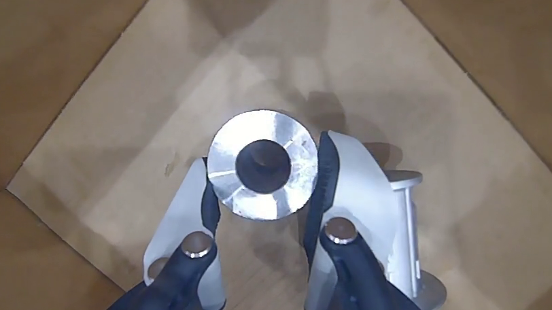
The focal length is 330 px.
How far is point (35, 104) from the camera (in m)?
0.143
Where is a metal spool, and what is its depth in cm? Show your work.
Location: (289, 147)
Opposite edges: (262, 109), (262, 220)
Apparent size = 220 − 109 = 111 px
Physical size ≈ 3.8 cm
Distance from the camera = focal length × physical size / apparent size = 330 × 3.8 / 111 = 11.3 cm
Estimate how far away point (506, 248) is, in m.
0.178
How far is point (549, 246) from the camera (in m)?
0.175
